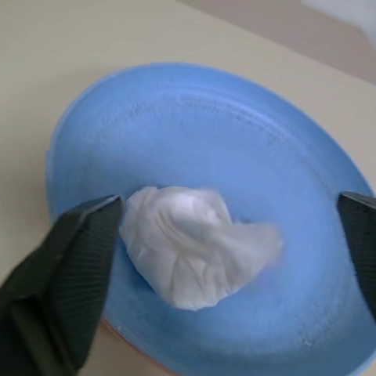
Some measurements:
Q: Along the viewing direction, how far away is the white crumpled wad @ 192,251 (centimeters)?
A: 13.9 centimeters
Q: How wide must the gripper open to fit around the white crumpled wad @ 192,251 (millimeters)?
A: 64 millimeters
